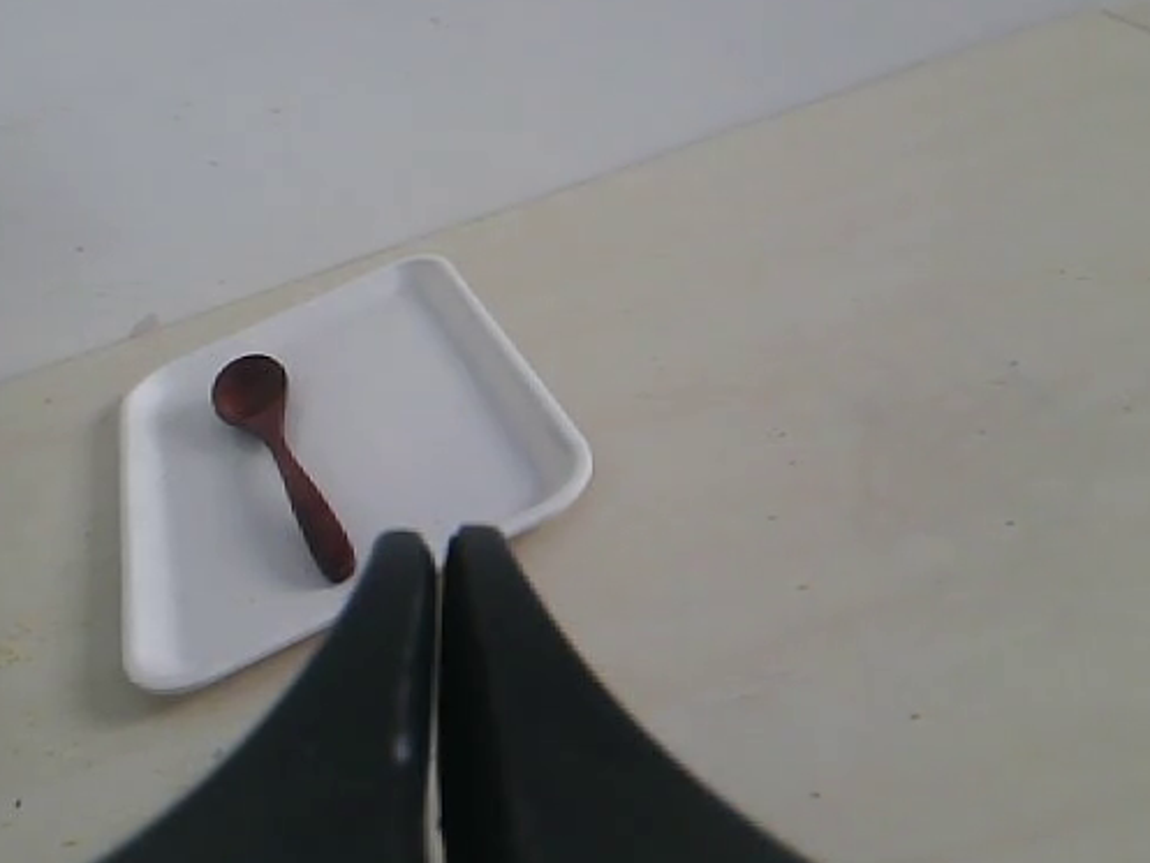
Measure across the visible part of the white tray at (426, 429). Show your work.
Real size ≈ 19.5 cm
Opposite edges: (124, 555), (524, 361)
Size in the image = √((524 - 124)² + (555 - 361)²) = 445 px
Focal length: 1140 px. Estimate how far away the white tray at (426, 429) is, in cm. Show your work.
Distance = focal length · real size / size in the image = 1140 · 19.5 / 445 = 50.0 cm
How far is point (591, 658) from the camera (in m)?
0.374
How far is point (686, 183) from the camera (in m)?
0.641
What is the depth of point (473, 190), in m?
0.681
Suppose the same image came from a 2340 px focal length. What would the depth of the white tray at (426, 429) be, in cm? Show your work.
Distance = focal length · real size / size in the image = 2340 · 19.5 / 445 = 102.5 cm
